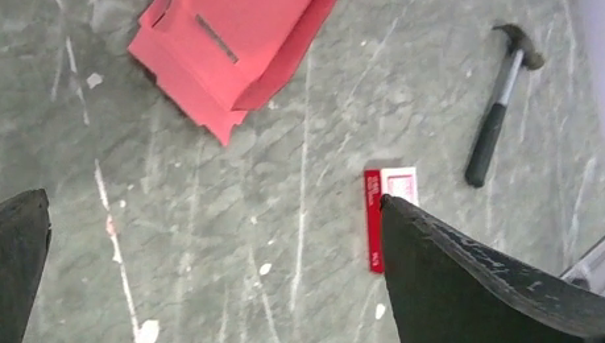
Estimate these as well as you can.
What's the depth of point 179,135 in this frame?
Point 179,135 sits about 0.293 m away.
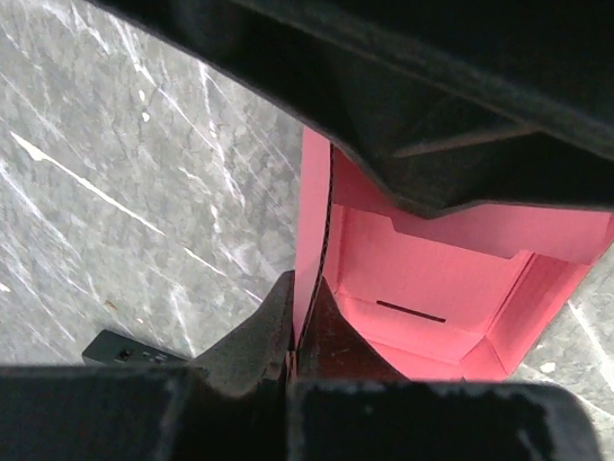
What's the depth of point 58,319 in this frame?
Point 58,319 sits about 0.399 m away.
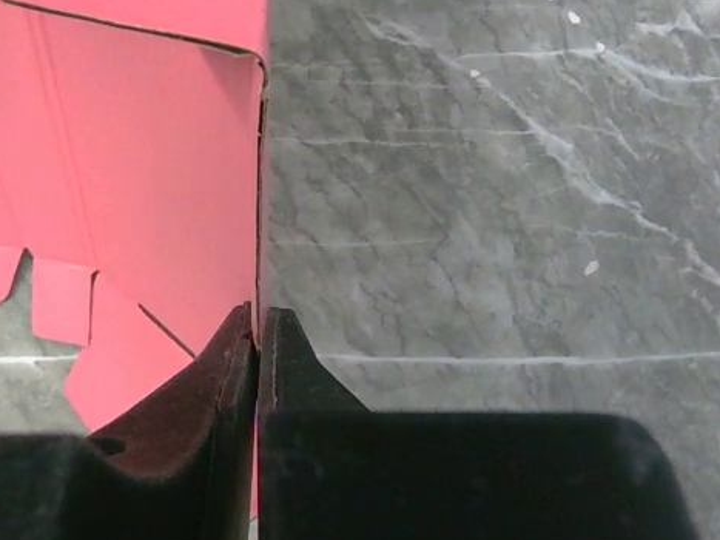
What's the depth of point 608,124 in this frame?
Point 608,124 sits about 0.233 m away.
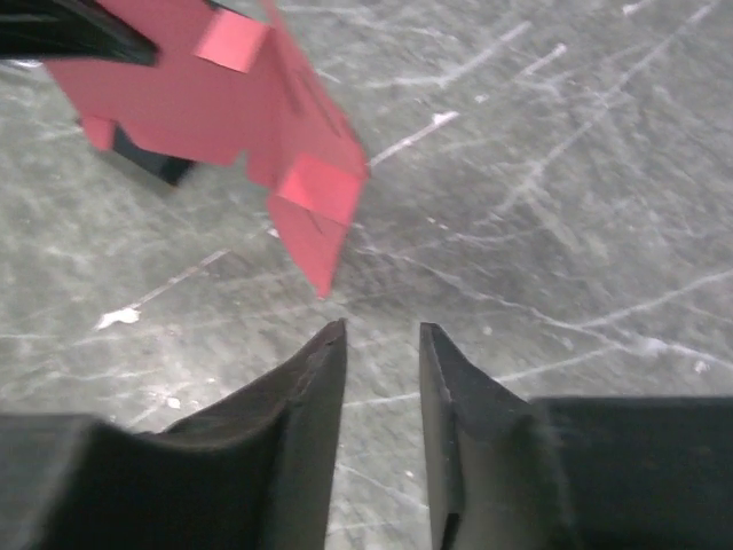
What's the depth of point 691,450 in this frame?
Point 691,450 sits about 0.031 m away.
